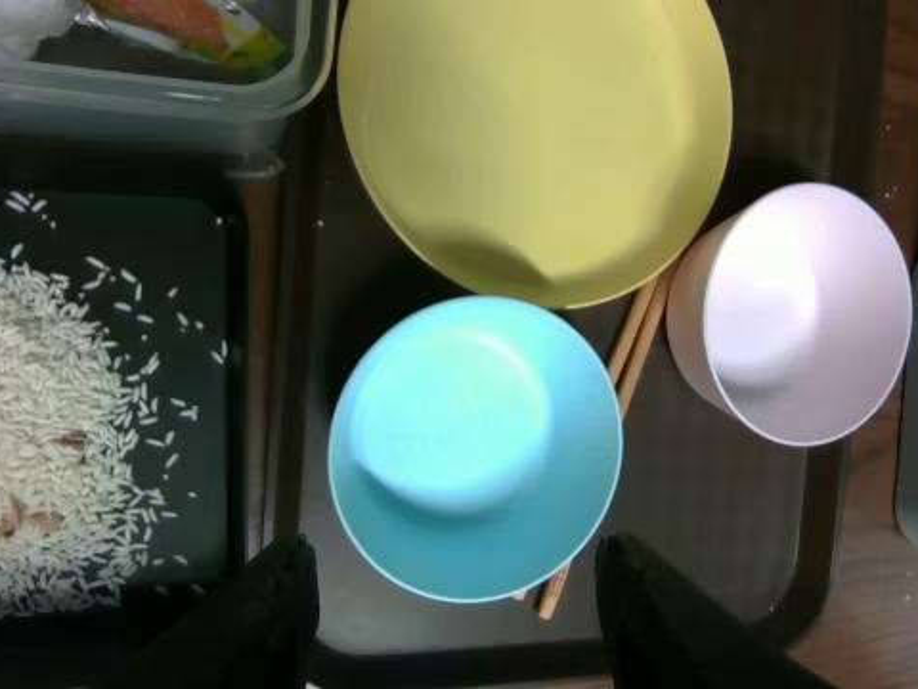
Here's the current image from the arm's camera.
Distance, please: fingertips to the black tray @ (x=729, y=498). Answer in millimetres. Tell me briefly.
About 280 mm.
Is the light blue bowl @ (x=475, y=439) positioned to the left or right of the gripper in this frame? Tell me briefly.
Right, no doubt.
Estimate the distance from the camera to the light blue bowl. Answer in millimetres. Tell me briefly.
I'd estimate 286 mm.
